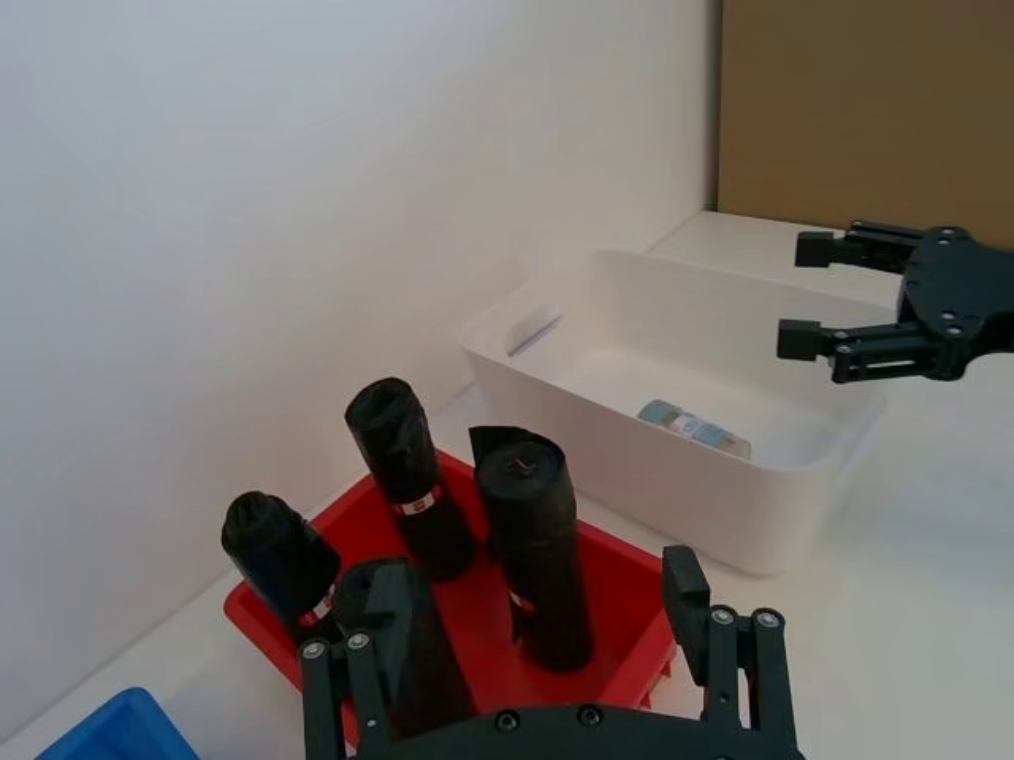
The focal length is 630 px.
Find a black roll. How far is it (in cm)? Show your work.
Location: (523, 478)
Endpoints: (497, 555), (576, 535)
Size in the image = √((576 − 497)² + (555 − 535)²) = 81 px
Actual size ≈ 4.2 cm
Depth = focal length × actual size ÷ size in the image = 630 × 4.2 ÷ 81 = 32.7 cm
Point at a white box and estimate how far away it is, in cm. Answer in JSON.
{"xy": [607, 333], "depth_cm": 64.1}
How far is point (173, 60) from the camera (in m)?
0.38
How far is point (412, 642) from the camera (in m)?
0.26
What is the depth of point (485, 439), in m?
0.34
